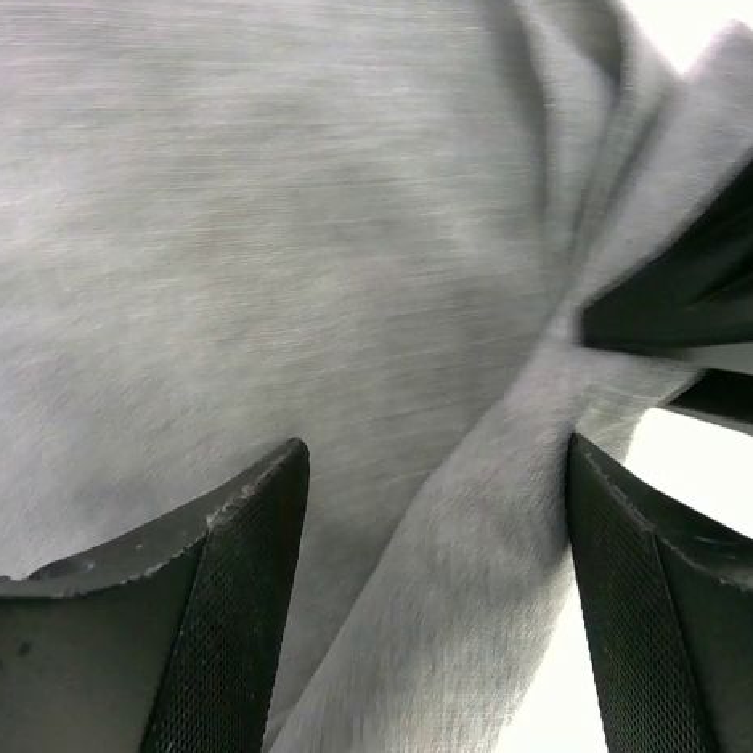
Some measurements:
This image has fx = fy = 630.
Operator: How far to go forward till I'm level with the cloth near (228, 219)? Tell me briefly.
Robot: Close to 4.3 cm.
Operator: To get my fingers lined up with the cloth near (228, 219), which way and how far do I move sideways? Tell me briefly.
Robot: Should be 4.8 cm to the left.
